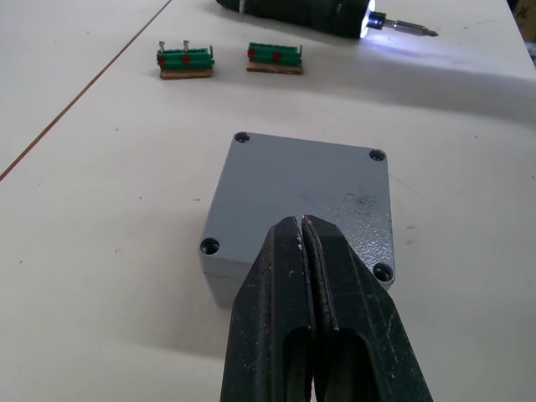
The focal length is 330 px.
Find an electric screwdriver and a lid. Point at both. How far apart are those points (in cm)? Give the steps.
Electric screwdriver: pixel (302, 12), depth: about 31.8 cm
Lid: pixel (306, 190), depth: about 14.2 cm
Difference in the image plane: about 17.8 cm
Depth difference = 31.8 - 14.2 = 17.6 cm
Total distance = sqrt(difference in the image plane^2 + depth difference^2) = sqrt(17.8^2 + 17.6^2) = 25.0 cm
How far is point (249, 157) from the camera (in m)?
0.15
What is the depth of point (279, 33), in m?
0.33
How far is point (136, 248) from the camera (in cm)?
18.3
